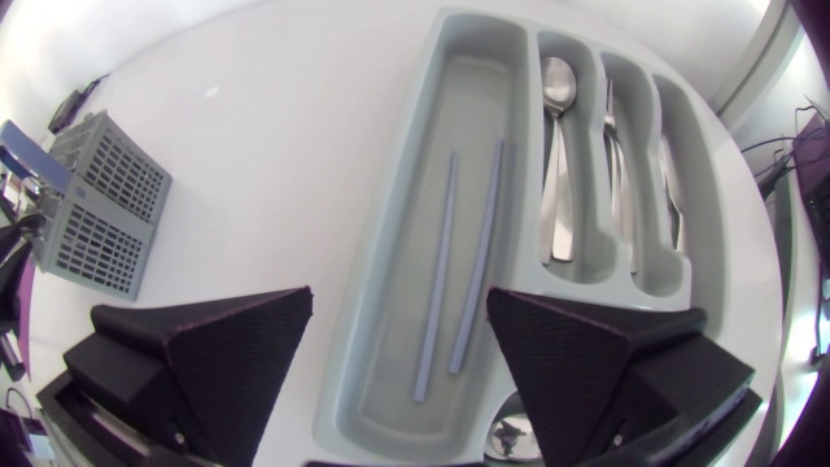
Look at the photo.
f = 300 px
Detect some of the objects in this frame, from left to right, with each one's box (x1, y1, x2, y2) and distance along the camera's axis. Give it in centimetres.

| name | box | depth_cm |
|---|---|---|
| gray cutlery tray | [314, 9, 724, 464] | 25.7 |
| blue chopstick | [414, 150, 458, 402] | 18.9 |
| blue chopstick | [449, 139, 504, 374] | 17.8 |
| silver spoon | [484, 414, 542, 463] | 12.9 |
| silver spoon | [537, 57, 577, 265] | 22.4 |
| silver fork | [604, 78, 638, 272] | 19.5 |

